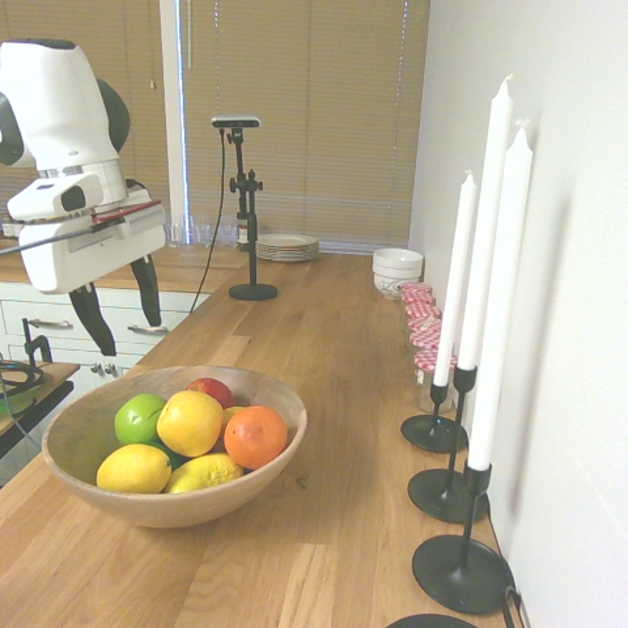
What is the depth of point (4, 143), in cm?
55.1
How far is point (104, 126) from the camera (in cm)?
55.8
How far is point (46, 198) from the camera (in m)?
0.52
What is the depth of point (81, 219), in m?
0.55
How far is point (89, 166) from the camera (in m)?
0.55
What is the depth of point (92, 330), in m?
0.60
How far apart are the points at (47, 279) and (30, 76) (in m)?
0.20
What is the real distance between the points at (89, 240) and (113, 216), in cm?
3.8
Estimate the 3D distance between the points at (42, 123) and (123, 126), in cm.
14.6
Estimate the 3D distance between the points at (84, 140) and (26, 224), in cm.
10.6
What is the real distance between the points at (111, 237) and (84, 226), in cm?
4.4
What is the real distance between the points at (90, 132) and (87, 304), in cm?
18.5
